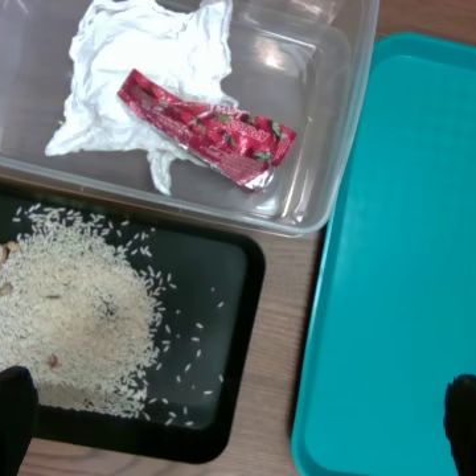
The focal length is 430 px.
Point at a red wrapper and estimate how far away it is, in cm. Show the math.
Location: (243, 143)
Edges: (123, 86), (279, 164)
Size in pixels = √((279 - 123)² + (164 - 86)²) = 174 px
Physical size ≈ 13.2 cm
Depth = focal length × physical size / size in pixels = 430 × 13.2 / 174 = 32.6 cm
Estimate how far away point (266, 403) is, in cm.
38.2
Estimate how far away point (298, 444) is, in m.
0.371
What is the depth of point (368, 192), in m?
0.388
